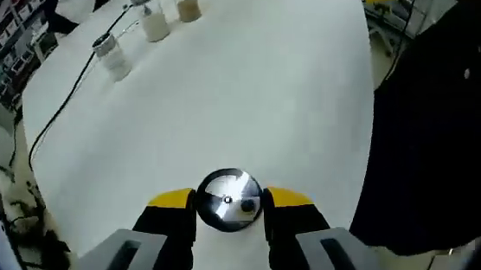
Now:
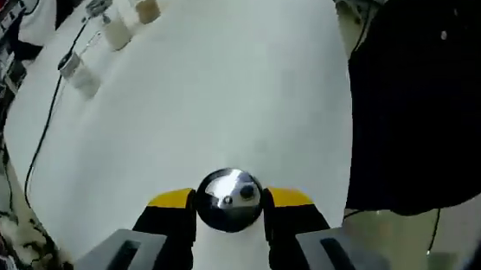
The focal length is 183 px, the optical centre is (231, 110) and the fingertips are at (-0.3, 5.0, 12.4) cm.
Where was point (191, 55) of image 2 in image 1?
[224, 60]
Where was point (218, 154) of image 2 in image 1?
[230, 157]
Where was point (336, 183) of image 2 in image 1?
[347, 196]
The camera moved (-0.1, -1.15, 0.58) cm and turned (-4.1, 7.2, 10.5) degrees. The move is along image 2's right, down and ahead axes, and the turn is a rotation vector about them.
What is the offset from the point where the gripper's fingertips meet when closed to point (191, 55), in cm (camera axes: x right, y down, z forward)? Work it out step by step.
In image 1: (224, 60)
Lens distortion: small
Corrected for the turn = (224, 60) rotated by (4.1, -7.2, -10.5) degrees = (190, 49)
Shift in y = 49 - 55 = -6 px, too small to triangulate
Estimated depth ≈ 28.4 cm
Right of the camera ≈ -6.6 cm
Down from the camera ≈ -9.0 cm
From the fingertips = (right, down, depth) - fingertips = (-6.6, -9.0, 28.4) - (-0.3, 5.0, 12.4) = (-6.3, -14.0, 16.0) cm
Between the fingers? no
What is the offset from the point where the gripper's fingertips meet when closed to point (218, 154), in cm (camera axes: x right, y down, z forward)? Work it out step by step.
In image 1: (230, 157)
Lens distortion: small
Corrected for the turn = (230, 157) rotated by (4.1, -7.2, -10.5) degrees = (215, 145)
Shift in y = 145 - 154 = -9 px, too small to triangulate
Estimated depth ≈ 20.8 cm
Right of the camera ≈ -1.6 cm
Down from the camera ≈ 5.1 cm
From the fingertips = (right, down, depth) - fingertips = (-1.6, 5.1, 20.8) - (-0.3, 5.0, 12.4) = (-1.3, 0.1, 8.4) cm
Between the fingers? no
